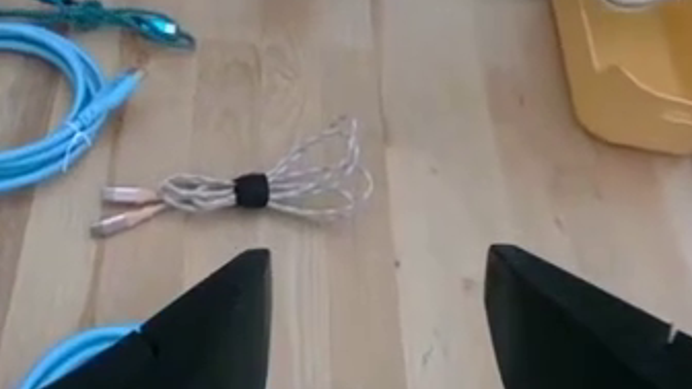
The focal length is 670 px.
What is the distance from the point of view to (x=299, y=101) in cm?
49.5

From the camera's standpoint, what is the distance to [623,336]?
75 millimetres

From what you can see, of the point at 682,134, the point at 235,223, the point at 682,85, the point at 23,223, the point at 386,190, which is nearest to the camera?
the point at 23,223

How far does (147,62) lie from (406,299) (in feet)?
0.809

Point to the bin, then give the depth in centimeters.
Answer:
(678,52), 62.7 centimeters

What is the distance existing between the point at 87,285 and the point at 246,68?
19.8 centimetres

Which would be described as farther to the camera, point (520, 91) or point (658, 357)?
point (520, 91)

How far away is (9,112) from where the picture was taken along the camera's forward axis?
422 millimetres

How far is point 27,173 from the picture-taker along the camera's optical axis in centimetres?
39.3

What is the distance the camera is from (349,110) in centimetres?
50.4

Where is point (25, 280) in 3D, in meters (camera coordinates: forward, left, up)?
(0.377, 0.184, -0.050)

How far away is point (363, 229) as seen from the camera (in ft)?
1.504

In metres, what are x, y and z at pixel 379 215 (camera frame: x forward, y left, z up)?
(0.468, -0.023, -0.014)

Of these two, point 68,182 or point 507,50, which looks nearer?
point 68,182

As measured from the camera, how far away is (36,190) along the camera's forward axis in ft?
1.323

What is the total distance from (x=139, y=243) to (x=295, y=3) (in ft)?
0.811

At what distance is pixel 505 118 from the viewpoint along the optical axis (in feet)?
1.795

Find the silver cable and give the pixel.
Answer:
(248, 188)

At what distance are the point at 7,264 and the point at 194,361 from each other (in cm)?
36.1
